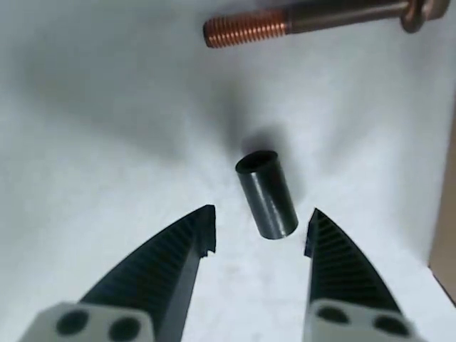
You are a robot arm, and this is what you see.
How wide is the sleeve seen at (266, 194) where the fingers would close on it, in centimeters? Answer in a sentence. A grasp on the sleeve seen at (266, 194) requires a jaw opening of about 1.7 cm.
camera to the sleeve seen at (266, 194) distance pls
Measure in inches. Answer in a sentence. The camera sees the sleeve seen at (266, 194) at a depth of 5.0 in.
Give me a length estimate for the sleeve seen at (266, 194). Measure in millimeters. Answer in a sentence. At full length, the sleeve seen at (266, 194) measures close to 37 mm.
